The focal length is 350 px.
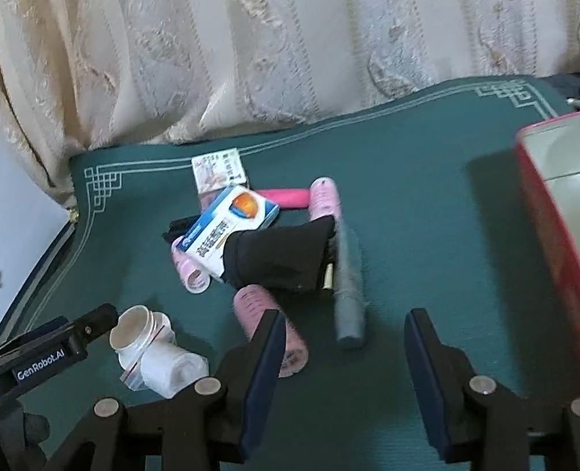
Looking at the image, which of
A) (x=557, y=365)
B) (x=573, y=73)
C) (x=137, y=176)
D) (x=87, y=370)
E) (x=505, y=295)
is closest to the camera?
(x=557, y=365)

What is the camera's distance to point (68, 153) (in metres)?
0.48

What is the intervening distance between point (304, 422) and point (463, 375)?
137mm

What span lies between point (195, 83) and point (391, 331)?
434 millimetres

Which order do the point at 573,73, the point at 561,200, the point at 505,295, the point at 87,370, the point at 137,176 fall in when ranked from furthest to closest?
the point at 137,176
the point at 573,73
the point at 87,370
the point at 561,200
the point at 505,295

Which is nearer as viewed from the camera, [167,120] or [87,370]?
[87,370]

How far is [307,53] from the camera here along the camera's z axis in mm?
397

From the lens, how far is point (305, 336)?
0.23 metres

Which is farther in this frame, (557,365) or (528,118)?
(528,118)

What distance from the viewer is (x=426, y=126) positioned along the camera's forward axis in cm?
36.9

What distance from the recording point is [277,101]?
45.1 centimetres

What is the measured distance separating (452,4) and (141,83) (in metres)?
0.43

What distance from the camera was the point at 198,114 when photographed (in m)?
0.51

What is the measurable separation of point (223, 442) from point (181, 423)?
0.01 metres

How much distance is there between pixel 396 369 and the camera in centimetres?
18.8

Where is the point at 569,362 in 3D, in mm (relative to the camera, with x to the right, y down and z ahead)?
(147, 72, 136)

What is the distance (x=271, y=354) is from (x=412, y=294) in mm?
149

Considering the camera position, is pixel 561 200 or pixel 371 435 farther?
pixel 561 200

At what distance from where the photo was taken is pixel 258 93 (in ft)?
1.44

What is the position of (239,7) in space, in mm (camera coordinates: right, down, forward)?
(-73, -277, 366)

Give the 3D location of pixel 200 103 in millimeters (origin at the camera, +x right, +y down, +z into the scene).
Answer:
(-140, -197, 497)

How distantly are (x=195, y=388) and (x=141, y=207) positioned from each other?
1.625 ft

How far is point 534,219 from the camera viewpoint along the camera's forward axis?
20.3 centimetres
